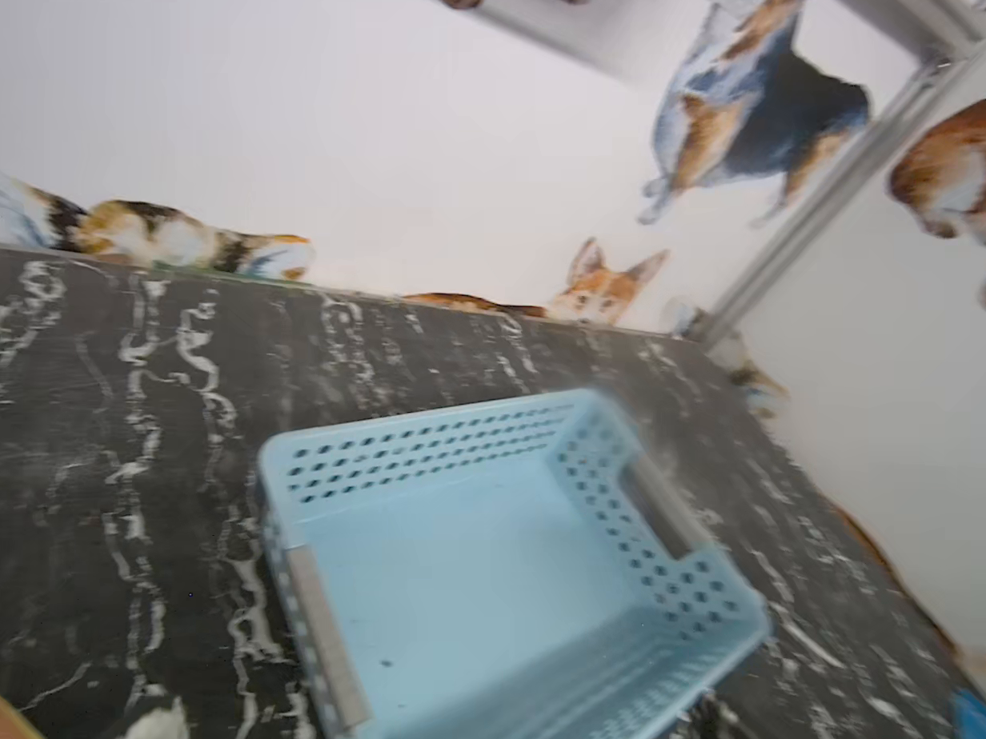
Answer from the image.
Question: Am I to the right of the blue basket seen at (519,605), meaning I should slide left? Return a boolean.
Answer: false

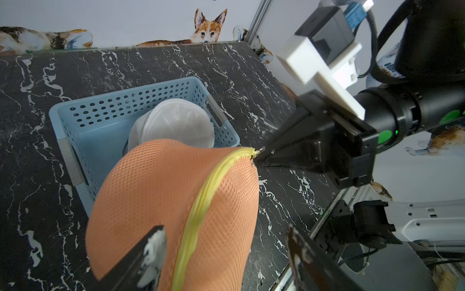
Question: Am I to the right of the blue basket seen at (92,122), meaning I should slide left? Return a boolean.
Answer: true

